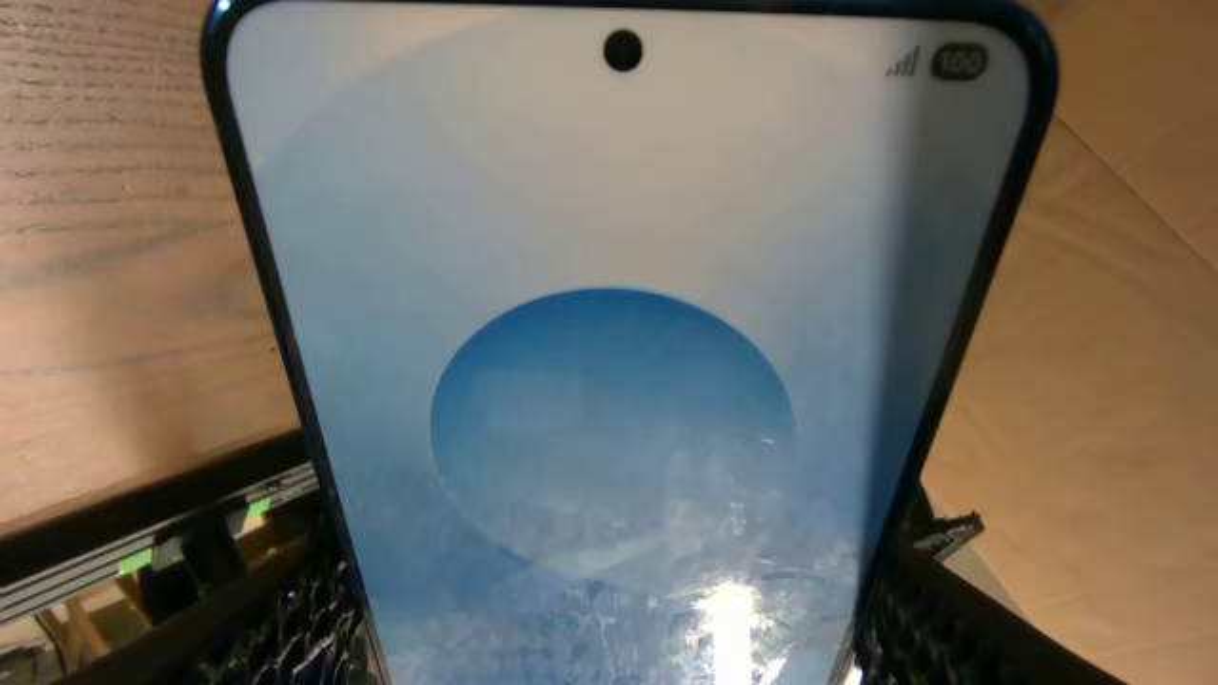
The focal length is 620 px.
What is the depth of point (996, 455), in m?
0.811
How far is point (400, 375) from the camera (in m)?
0.074
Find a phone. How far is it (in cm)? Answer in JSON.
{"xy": [628, 219], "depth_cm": 6.6}
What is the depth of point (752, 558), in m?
0.086
